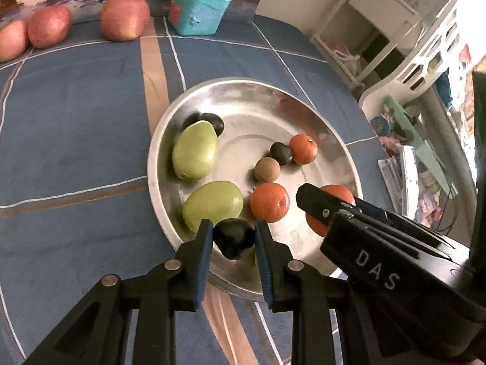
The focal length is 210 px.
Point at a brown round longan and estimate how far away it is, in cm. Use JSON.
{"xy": [266, 169], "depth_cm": 20.0}
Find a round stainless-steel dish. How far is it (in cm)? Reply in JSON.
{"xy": [296, 100], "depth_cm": 24.8}
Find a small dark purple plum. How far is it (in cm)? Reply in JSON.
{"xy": [234, 237], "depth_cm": 11.1}
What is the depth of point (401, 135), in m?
0.368
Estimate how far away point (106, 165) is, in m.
0.164
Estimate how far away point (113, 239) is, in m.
0.142
